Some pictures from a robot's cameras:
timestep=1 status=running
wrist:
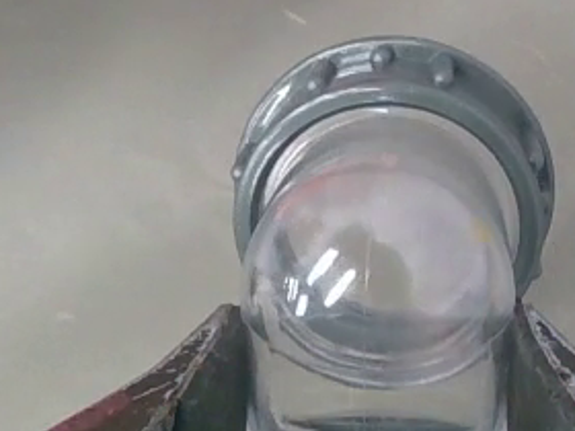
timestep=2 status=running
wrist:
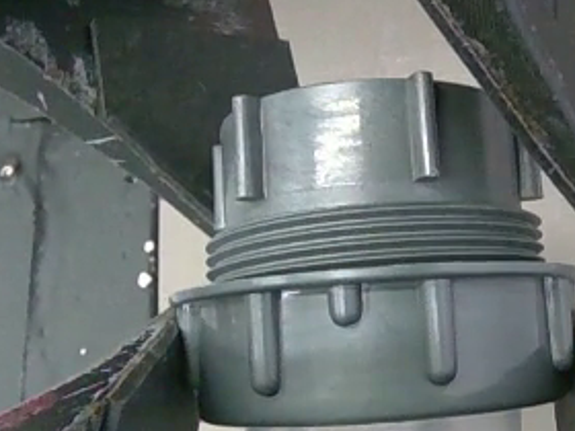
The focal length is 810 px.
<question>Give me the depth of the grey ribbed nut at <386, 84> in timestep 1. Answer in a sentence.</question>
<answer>Along the camera's viewing axis, the grey ribbed nut at <386, 84> in timestep 1 is 14.5 centimetres out.</answer>
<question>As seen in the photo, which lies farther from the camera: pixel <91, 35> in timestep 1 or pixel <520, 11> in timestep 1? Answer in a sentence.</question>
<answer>From the camera's viewpoint, the farther of pixel <91, 35> in timestep 1 and pixel <520, 11> in timestep 1 is pixel <91, 35> in timestep 1.</answer>
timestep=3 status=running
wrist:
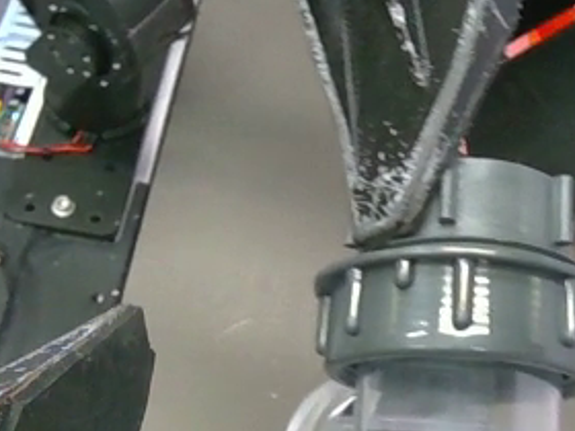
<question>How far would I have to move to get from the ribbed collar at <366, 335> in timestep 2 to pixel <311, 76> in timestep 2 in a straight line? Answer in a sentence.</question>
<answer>The distance separating the ribbed collar at <366, 335> in timestep 2 and pixel <311, 76> in timestep 2 is roughly 33.2 centimetres.</answer>
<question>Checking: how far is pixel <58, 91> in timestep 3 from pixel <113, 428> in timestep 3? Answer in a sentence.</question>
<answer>Between pixel <58, 91> in timestep 3 and pixel <113, 428> in timestep 3, the distance is 40.5 centimetres.</answer>
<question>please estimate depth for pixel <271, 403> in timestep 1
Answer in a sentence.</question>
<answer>By my estimate, pixel <271, 403> in timestep 1 is 13.4 centimetres from the camera.</answer>
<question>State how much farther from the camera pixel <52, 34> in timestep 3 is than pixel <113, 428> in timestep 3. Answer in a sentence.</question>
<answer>Pixel <52, 34> in timestep 3 is more remote from the camera than pixel <113, 428> in timestep 3 by 33.4 centimetres.</answer>
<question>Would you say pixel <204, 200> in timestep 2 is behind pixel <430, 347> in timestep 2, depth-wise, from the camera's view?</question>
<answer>yes</answer>
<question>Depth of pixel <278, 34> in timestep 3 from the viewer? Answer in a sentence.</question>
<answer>Pixel <278, 34> in timestep 3 appears at a camera distance of 65.3 centimetres.</answer>
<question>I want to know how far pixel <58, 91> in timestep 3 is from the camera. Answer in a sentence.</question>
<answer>In camera coordinates, pixel <58, 91> in timestep 3 has a depth of 50.9 centimetres.</answer>
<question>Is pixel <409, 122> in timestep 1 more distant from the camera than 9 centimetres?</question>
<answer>yes</answer>
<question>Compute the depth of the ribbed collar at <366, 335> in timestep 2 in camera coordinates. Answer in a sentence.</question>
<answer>The scene depth at the ribbed collar at <366, 335> in timestep 2 is 10.7 centimetres.</answer>
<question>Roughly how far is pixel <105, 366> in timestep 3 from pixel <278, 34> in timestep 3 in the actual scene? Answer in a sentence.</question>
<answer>Taking depth into account, pixel <105, 366> in timestep 3 and pixel <278, 34> in timestep 3 are 55.0 centimetres apart.</answer>
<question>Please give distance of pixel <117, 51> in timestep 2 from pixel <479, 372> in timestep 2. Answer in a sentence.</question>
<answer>Measured point to point, pixel <117, 51> in timestep 2 and pixel <479, 372> in timestep 2 are 8.9 centimetres apart.</answer>
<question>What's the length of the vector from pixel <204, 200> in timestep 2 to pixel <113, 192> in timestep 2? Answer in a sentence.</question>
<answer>Going straight from pixel <204, 200> in timestep 2 to pixel <113, 192> in timestep 2 covers 28.2 centimetres.</answer>
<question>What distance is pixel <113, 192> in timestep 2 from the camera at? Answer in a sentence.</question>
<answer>The z-distance from the camera to pixel <113, 192> in timestep 2 is 42.8 centimetres.</answer>
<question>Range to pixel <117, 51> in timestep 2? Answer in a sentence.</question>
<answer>The depth of pixel <117, 51> in timestep 2 is 15.3 centimetres.</answer>
